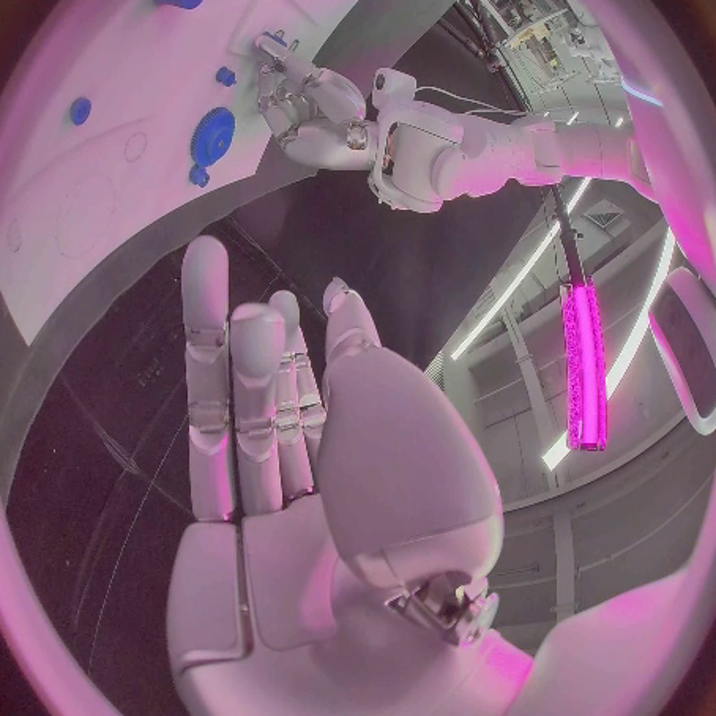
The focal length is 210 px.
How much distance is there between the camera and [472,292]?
124.8cm

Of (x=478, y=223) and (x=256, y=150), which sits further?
(x=478, y=223)

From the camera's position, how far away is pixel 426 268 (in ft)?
3.760

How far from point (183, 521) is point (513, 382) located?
3344 mm

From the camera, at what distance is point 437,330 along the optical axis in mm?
1360

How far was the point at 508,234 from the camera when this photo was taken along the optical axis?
1077 mm

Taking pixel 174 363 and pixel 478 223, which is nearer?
pixel 174 363

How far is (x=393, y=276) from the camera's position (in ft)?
3.781

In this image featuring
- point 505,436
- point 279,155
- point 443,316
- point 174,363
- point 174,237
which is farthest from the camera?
point 505,436

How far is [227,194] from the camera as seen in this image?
0.285 m

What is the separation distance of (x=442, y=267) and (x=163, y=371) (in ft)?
4.505

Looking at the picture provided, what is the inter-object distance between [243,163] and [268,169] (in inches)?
4.41

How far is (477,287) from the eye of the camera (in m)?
1.237

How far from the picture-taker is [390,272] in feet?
3.725

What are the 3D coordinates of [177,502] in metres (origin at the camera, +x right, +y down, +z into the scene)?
(-0.554, 0.354, 0.449)

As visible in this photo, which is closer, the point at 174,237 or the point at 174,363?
the point at 174,237

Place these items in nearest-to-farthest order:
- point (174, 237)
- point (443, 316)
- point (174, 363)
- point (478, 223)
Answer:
point (174, 237) < point (174, 363) < point (478, 223) < point (443, 316)

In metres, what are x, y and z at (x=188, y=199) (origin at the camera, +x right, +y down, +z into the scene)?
(-0.223, -0.171, 0.198)

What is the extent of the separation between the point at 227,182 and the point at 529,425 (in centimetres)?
324.4

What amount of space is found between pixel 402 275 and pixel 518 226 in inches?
33.43

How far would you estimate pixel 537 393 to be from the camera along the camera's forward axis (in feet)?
6.140

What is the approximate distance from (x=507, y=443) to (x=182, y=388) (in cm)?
317.4

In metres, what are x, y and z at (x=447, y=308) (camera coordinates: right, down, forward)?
(0.573, -0.257, 1.286)
